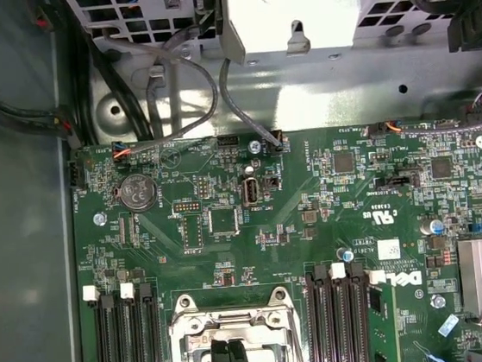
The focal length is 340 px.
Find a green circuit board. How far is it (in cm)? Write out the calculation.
Location: (234, 224)
Opposite edges: (77, 270), (458, 270)
Size in pixels = 458 - 77 = 381 px
Actual size ≈ 22.6 cm
Depth = focal length * actual size / size in pixels = 340 * 22.6 / 381 = 20.2 cm
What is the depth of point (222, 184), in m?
0.20
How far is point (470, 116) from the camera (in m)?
0.20
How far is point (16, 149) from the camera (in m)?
0.15
